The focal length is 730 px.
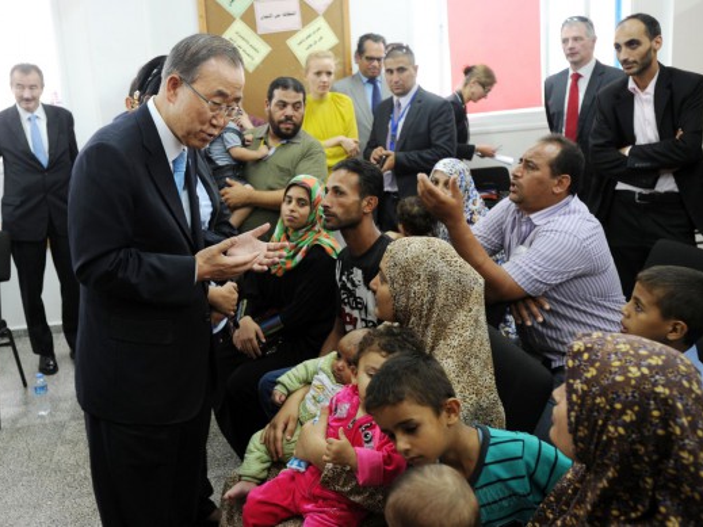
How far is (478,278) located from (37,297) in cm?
342

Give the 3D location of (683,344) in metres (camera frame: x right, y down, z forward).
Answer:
(0.89, 0.22, 1.95)

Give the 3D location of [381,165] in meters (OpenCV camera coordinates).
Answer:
(0.18, -0.58, 4.31)

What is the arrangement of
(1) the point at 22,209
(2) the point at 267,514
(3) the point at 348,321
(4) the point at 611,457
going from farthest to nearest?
1. (1) the point at 22,209
2. (3) the point at 348,321
3. (2) the point at 267,514
4. (4) the point at 611,457

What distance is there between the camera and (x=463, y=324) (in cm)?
201

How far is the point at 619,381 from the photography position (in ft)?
4.01

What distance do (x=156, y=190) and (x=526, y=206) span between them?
137 cm

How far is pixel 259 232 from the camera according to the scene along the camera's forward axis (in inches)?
77.6

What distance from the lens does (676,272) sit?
1.98 m

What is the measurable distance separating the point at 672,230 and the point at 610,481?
2662mm

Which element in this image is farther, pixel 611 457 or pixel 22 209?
pixel 22 209

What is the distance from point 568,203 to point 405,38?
10.7ft

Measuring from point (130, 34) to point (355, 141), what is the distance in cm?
183

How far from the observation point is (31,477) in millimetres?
3218

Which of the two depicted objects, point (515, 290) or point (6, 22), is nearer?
point (515, 290)

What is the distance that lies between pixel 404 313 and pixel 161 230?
2.48 ft

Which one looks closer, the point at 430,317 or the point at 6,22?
the point at 430,317

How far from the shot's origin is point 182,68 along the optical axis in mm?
1705

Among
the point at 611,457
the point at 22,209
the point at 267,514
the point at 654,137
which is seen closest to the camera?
the point at 611,457

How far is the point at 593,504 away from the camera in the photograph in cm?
128

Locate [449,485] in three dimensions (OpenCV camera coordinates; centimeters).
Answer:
(19, 44, 145)

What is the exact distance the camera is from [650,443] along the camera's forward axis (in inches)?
47.0

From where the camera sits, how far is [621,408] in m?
1.21
